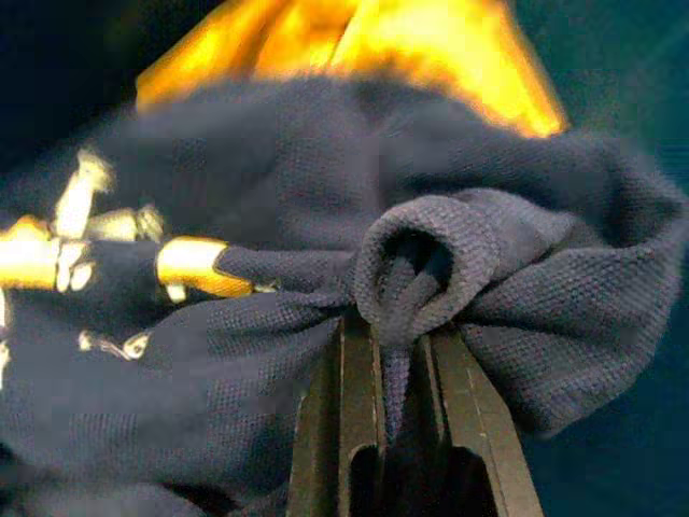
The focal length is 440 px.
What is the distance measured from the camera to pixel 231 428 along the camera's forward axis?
0.100 m

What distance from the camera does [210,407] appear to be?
99 mm

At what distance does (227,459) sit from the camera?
0.101 meters

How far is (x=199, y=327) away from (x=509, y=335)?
0.072m

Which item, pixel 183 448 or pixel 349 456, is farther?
pixel 183 448

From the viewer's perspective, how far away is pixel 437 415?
7.2cm

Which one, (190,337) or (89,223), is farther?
(89,223)

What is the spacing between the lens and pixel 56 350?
0.416ft

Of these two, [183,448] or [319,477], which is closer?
[319,477]

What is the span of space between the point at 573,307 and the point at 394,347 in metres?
0.035

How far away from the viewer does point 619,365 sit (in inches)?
3.36

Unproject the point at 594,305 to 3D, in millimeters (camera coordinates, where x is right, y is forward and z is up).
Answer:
(47, 83, -10)

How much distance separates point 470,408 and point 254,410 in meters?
0.051

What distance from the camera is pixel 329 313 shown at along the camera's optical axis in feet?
0.334

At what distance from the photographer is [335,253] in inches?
4.38

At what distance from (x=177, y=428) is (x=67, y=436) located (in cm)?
2.9

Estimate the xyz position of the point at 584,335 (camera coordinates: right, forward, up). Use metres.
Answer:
(0.047, 0.086, -0.016)

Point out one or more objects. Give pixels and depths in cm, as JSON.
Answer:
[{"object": "navy garment", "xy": [452, 269], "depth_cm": 7.9}]
